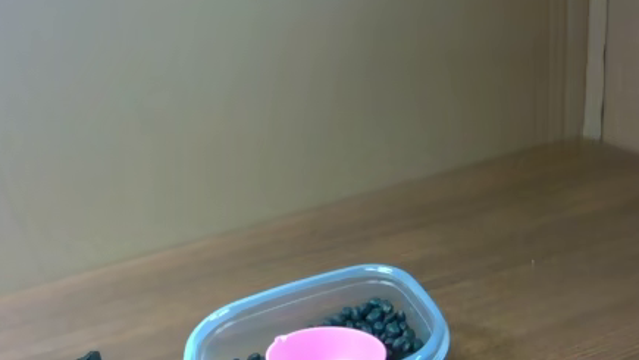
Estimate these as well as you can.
Input: Give the 3D distance separating the surface at (256, 63) and the brown wall @ (240, 78). (Unit: centimeters) Just the number.
Output: 2.6
Input: How far away does the brown wall @ (240, 78) sit from the point where this was shot? (Unit: centimeters) Just the number.
Output: 57.6
Input: Which of the surface at (594, 215) and the surface at (604, 141) is at the front, depth-wise?
Output: surface at (594, 215)
Input: distance from camera to the surface at (345, 63)? (Unit: centimeters) Just the number.
Output: 59.7
Input: How far from the camera would you say the surface at (597, 100) is? (Unit: centimeters) Just the number.
Output: 67.2
Input: How far away from the viewer does the surface at (35, 301) sit? (Unit: centimeters) Just the number.
Output: 55.9
Input: please estimate depth for the surface at (256, 63)
(Unit: centimeters) Just the number.
Output: 57.5
Input: how far away is the surface at (122, 240) from the camera in this shot
(Unit: centimeters) Just the number.
Output: 60.8
